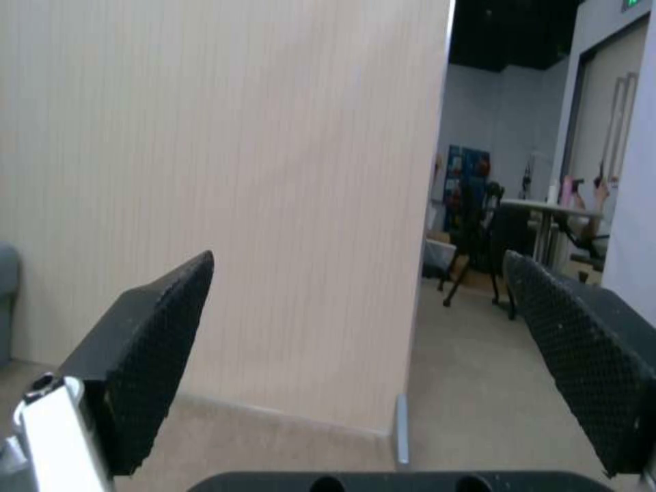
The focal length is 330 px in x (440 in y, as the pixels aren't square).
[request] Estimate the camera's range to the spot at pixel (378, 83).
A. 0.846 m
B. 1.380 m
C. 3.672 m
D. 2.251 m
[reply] A.
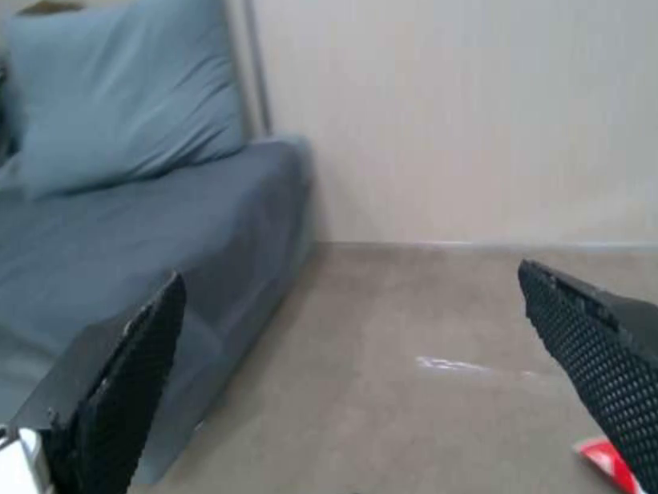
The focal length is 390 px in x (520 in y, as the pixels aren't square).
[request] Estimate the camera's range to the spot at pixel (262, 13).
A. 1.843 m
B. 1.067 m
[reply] B.
